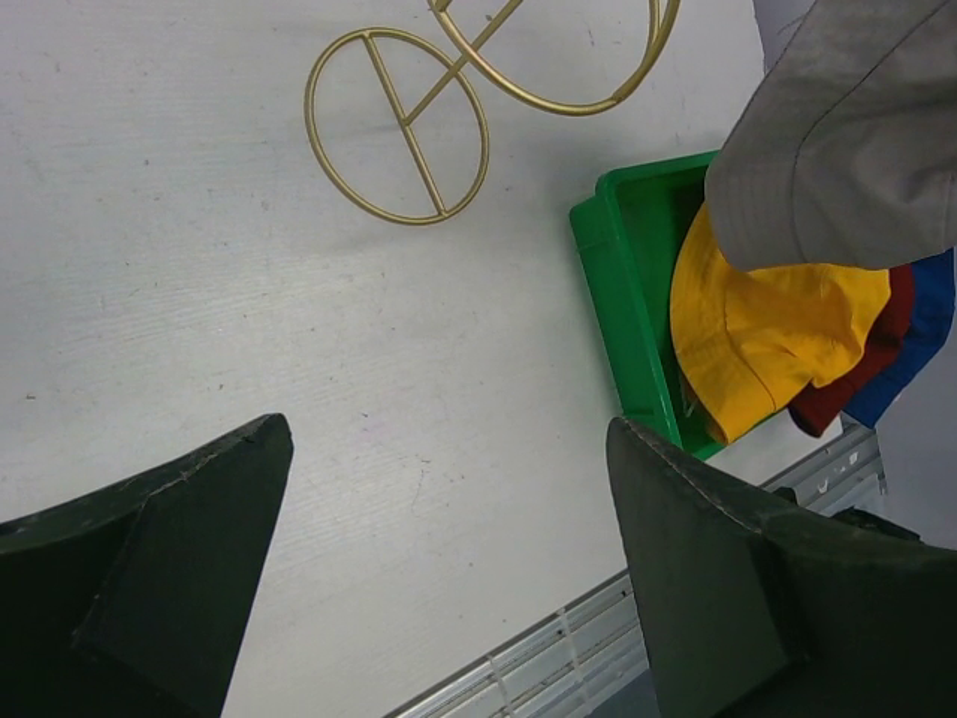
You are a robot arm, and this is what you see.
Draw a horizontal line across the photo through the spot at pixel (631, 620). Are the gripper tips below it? No.
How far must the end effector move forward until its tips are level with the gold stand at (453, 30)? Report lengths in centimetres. I'd say 18.8 cm.
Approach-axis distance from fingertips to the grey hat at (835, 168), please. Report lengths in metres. About 0.214 m along the axis.
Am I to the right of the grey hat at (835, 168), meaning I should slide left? No.
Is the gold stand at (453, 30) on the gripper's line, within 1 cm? No.
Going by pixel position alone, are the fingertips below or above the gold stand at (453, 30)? In the 2D image, the fingertips are below the gold stand at (453, 30).
